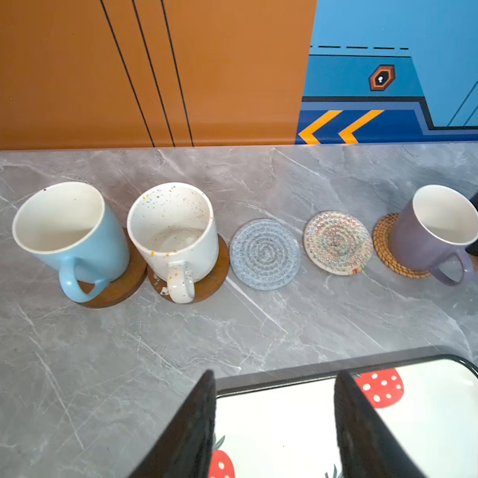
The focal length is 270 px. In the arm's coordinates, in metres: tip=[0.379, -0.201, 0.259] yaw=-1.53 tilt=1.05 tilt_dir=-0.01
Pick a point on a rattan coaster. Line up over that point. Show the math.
Rattan coaster: at (384, 248)
Where the gripper would land: (251, 413)
Error right in the image ≈ 0.195 m
Error up in the image ≈ 0.201 m
Image right, in the arm's axes = (cos(yaw), sin(yaw)) = (cos(-1.53), sin(-1.53)) = (0.041, -0.999)
Image up, in the arm's axes = (-sin(yaw), cos(yaw)) = (0.999, 0.041)
Move = error right · image right + error up · image up = 0.195 · (0.041, -0.999) + 0.201 · (0.999, 0.041) = (0.209, -0.187) m
Goal = tip + move = (0.379, -0.201) + (0.209, -0.187) = (0.588, -0.388) m
Distance to move = √(0.209² + (-0.187)²) = 0.280 m
Lined up before moving (within 0.02 m)? 0.280 ≥ 0.02, so no
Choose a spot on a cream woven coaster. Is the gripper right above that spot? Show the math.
Cream woven coaster: at (337, 241)
Where the gripper would land: (251, 413)
Error right in the image ≈ 0.121 m
Error up in the image ≈ 0.207 m
Image right, in the arm's axes = (cos(yaw), sin(yaw)) = (cos(-1.53), sin(-1.53)) = (0.041, -0.999)
Image up, in the arm's axes = (-sin(yaw), cos(yaw)) = (0.999, 0.041)
Move = error right · image right + error up · image up = 0.121 · (0.041, -0.999) + 0.207 · (0.999, 0.041) = (0.212, -0.112) m
Goal = tip + move = (0.379, -0.201) + (0.212, -0.112) = (0.591, -0.313) m
Distance to move = √(0.212² + (-0.112)²) = 0.240 m
Lined up (within 0.02 m)? 0.240 ≥ 0.02, so no
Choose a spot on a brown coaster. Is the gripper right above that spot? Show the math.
Brown coaster: at (213, 277)
Where the gripper would land: (251, 413)
Error right in the image ≈ -0.058 m
Error up in the image ≈ 0.145 m
Image right, in the arm's axes = (cos(yaw), sin(yaw)) = (cos(-1.53), sin(-1.53)) = (0.041, -0.999)
Image up, in the arm's axes = (-sin(yaw), cos(yaw)) = (0.999, 0.041)
Move = error right · image right + error up · image up = -0.058 · (0.041, -0.999) + 0.145 · (0.999, 0.041) = (0.142, 0.064) m
Goal = tip + move = (0.379, -0.201) + (0.142, 0.064) = (0.521, -0.137) m
Distance to move = √(0.142² + 0.064²) = 0.156 m
Lined up (within 0.02 m)? 0.156 ≥ 0.02, so no
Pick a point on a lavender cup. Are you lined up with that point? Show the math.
Lavender cup: at (432, 236)
Where the gripper would land: (251, 413)
Error right in the image ≈ 0.208 m
Error up in the image ≈ 0.168 m
Image right, in the arm's axes = (cos(yaw), sin(yaw)) = (cos(-1.53), sin(-1.53)) = (0.041, -0.999)
Image up, in the arm's axes = (-sin(yaw), cos(yaw)) = (0.999, 0.041)
Move = error right · image right + error up · image up = 0.208 · (0.041, -0.999) + 0.168 · (0.999, 0.041) = (0.176, -0.201) m
Goal = tip + move = (0.379, -0.201) + (0.176, -0.201) = (0.555, -0.402) m
Distance to move = √(0.176² + (-0.201)²) = 0.267 m
Lined up (within 0.02 m)? 0.267 ≥ 0.02, so no
